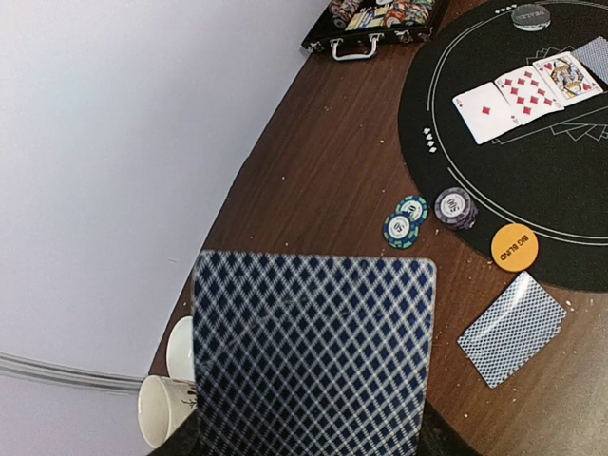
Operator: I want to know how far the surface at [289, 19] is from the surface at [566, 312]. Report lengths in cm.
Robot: 69.6 cm
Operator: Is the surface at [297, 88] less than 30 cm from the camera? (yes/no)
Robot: No
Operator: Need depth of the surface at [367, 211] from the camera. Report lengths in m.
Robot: 0.399 m
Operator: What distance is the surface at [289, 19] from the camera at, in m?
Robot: 0.572 m
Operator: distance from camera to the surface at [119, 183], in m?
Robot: 0.476 m
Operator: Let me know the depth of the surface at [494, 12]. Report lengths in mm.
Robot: 365 mm
